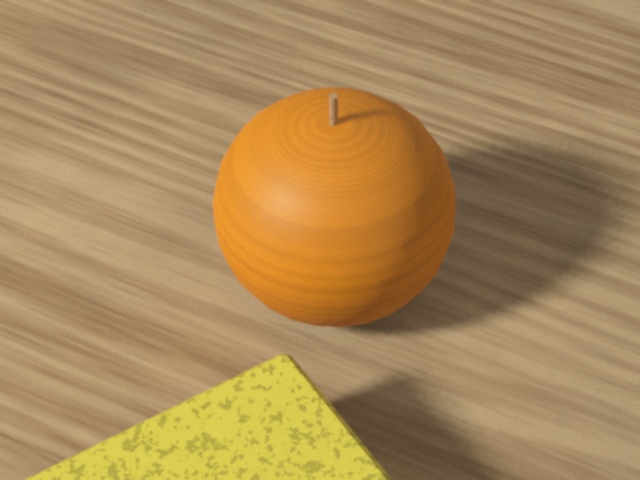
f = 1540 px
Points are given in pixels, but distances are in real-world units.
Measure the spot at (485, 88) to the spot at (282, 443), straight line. The distance is about 195 millimeters.
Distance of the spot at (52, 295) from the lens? The spot at (52, 295) sits about 483 millimeters away.
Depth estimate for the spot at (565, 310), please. The spot at (565, 310) sits about 475 millimeters away.
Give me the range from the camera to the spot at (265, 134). Depth: 441 millimeters.
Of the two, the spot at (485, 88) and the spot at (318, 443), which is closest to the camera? Closer: the spot at (318, 443)
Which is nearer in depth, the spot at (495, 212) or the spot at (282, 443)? Closer: the spot at (282, 443)
